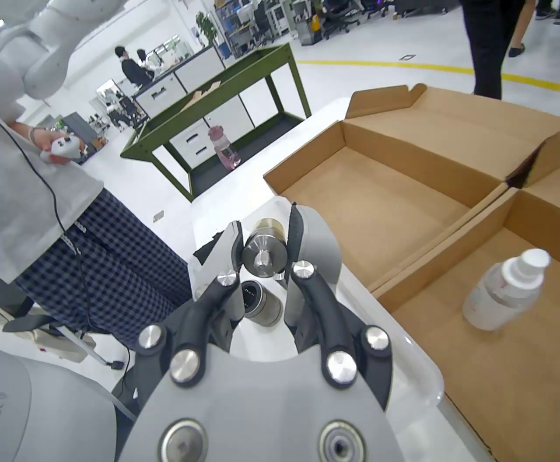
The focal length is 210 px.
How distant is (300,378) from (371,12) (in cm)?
465.9

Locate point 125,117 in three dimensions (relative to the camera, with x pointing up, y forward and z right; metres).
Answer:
(2.404, 4.551, -3.256)

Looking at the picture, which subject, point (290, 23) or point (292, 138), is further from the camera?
point (290, 23)

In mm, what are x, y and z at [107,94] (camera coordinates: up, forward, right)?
(2950, 4512, -3683)

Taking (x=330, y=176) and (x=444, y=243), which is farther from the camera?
(x=330, y=176)

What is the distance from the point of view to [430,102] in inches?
17.36

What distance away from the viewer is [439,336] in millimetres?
218

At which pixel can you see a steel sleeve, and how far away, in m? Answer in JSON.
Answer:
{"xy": [261, 302], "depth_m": 0.277}

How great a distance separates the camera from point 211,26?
14.203 ft

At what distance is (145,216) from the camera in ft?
7.17

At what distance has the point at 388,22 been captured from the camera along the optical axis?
100.40 inches

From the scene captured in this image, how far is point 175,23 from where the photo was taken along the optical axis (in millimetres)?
4299

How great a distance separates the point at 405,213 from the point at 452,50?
2255 millimetres

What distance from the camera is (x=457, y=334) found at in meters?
0.21

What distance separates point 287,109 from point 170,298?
7.094ft

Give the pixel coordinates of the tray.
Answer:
(395,337)

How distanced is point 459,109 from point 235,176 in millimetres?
561

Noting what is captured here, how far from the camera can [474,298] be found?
182 mm

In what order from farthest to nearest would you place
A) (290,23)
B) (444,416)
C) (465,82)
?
(290,23), (465,82), (444,416)
